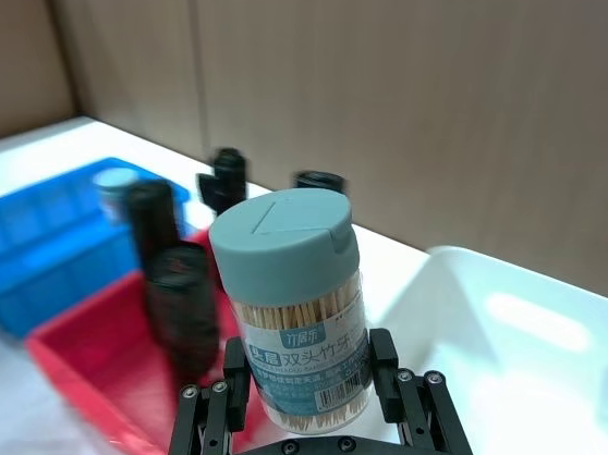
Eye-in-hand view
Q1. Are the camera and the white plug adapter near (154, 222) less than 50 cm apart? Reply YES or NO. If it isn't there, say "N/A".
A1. N/A

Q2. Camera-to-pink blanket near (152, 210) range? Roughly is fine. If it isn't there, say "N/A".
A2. N/A

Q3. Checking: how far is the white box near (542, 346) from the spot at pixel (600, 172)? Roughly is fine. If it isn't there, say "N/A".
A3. 18 cm

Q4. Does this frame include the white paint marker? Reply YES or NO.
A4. NO

